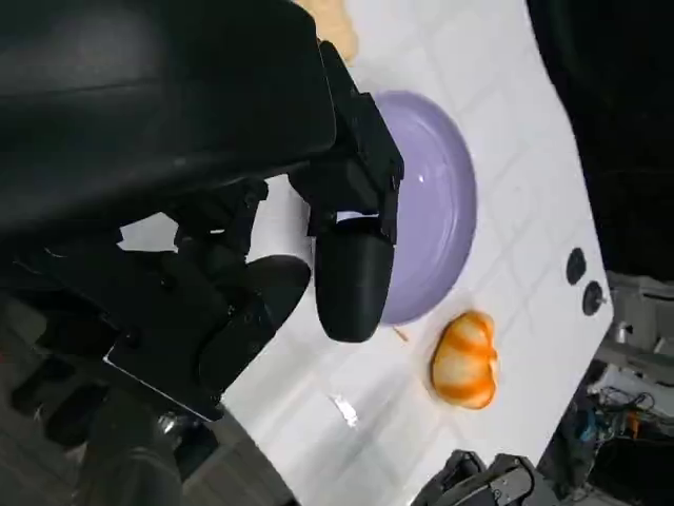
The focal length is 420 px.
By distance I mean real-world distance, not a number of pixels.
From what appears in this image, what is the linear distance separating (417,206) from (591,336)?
47.9 centimetres

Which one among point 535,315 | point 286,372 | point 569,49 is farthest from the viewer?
point 569,49

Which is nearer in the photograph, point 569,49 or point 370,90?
point 370,90

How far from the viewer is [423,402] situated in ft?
1.43

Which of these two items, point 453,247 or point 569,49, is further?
point 569,49

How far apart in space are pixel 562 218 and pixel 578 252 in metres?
0.07

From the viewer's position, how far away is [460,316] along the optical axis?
452mm

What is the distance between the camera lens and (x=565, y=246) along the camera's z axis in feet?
1.93

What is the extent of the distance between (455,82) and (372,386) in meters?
0.31

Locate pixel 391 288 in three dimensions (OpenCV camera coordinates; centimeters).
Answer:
(4.5, 3.1, 38.3)

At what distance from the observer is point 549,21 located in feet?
2.46

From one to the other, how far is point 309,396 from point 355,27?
1.002 feet

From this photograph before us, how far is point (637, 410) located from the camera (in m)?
1.82

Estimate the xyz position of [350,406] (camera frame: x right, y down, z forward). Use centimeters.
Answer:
(0.7, 13.8, 37.6)

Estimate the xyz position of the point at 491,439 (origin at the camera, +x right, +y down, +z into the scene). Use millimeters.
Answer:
(190, 237, 526)

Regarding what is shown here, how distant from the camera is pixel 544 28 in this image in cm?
76.4

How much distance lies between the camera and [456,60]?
41.1 cm

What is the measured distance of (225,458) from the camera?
1.04 metres

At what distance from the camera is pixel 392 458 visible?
0.42 metres

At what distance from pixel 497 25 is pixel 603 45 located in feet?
1.31

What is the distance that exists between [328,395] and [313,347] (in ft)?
0.16

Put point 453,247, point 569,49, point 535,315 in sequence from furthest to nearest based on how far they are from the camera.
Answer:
point 569,49 → point 535,315 → point 453,247

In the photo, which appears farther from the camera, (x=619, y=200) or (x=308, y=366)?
(x=619, y=200)
